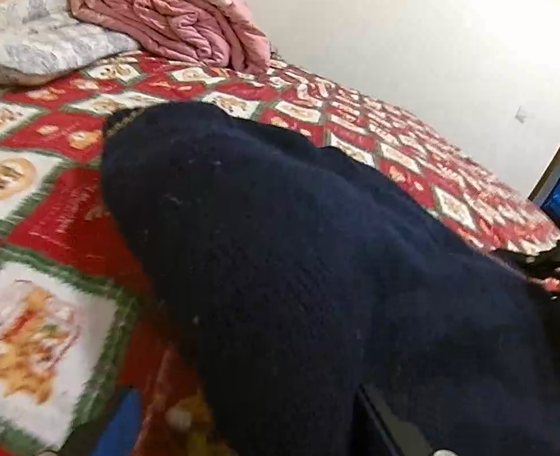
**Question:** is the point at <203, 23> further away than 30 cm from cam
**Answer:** Yep.

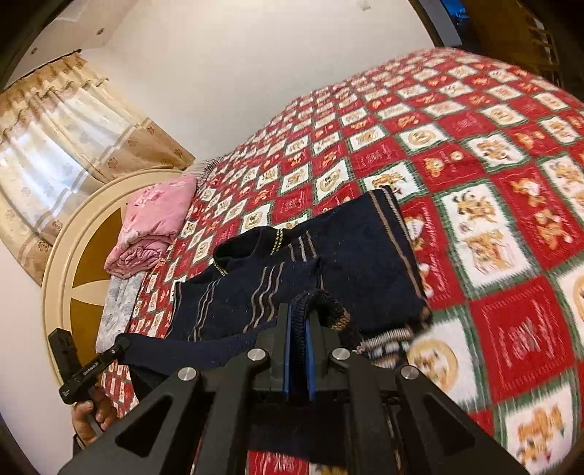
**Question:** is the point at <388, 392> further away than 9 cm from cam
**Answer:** Nope.

